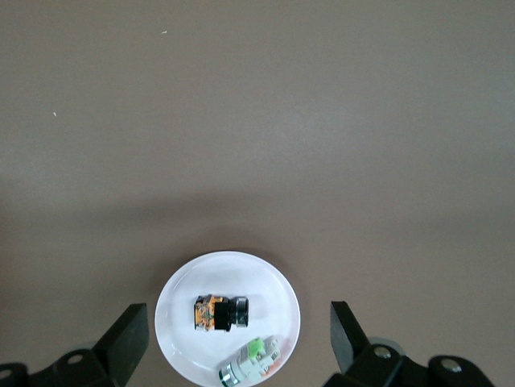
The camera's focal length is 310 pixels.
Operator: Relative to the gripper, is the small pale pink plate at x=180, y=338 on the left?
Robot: Yes
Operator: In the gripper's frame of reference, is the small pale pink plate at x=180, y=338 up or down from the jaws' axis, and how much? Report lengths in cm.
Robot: 15.7 cm down
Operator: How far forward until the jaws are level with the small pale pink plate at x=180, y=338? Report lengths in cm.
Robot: 22.9 cm
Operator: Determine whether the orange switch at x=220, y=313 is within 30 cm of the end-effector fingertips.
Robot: Yes
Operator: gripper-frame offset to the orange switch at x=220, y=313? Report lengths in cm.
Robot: 3.5 cm left; 10.9 cm down; 20.5 cm forward
